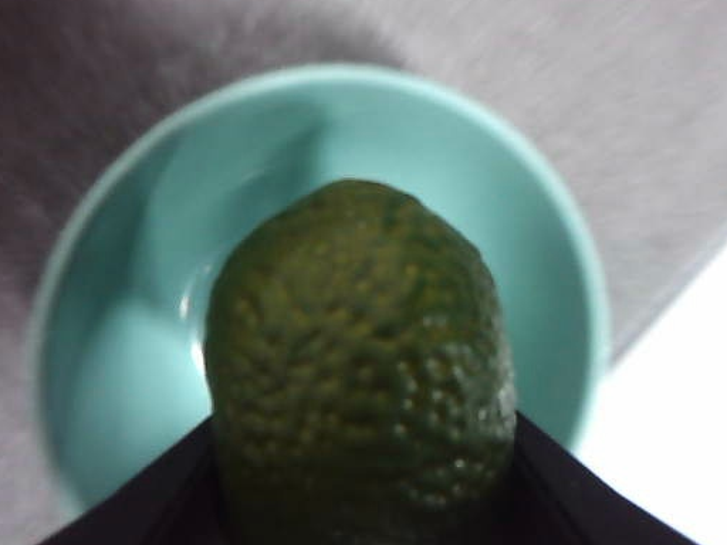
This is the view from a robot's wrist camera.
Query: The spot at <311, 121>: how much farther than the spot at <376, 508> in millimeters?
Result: 67
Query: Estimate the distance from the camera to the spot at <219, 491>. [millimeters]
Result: 100
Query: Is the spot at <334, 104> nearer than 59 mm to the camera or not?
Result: no
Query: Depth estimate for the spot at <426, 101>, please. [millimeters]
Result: 144
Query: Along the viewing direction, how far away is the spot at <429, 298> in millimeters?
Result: 83
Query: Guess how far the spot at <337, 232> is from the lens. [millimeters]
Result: 88
